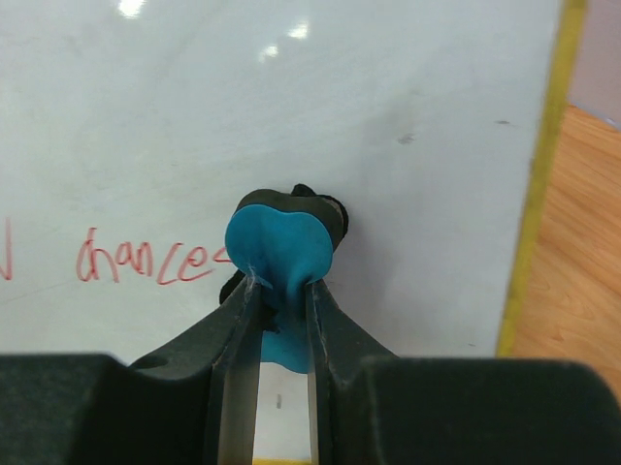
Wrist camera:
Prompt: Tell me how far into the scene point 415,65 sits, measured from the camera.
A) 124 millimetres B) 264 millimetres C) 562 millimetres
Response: A

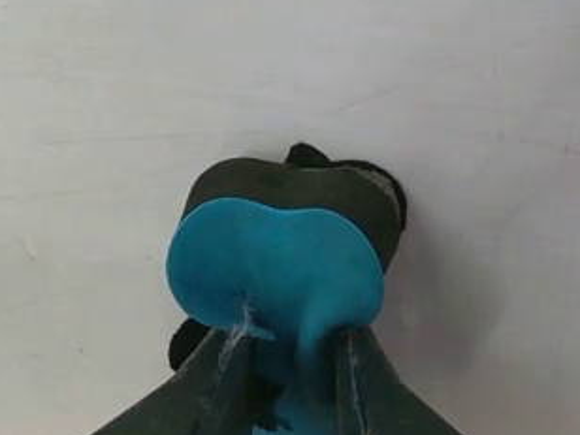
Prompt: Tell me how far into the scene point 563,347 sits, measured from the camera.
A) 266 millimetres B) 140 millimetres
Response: B

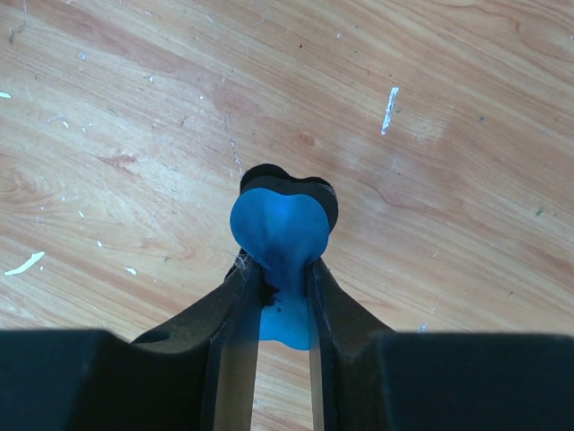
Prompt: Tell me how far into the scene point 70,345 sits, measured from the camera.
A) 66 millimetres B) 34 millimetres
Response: B

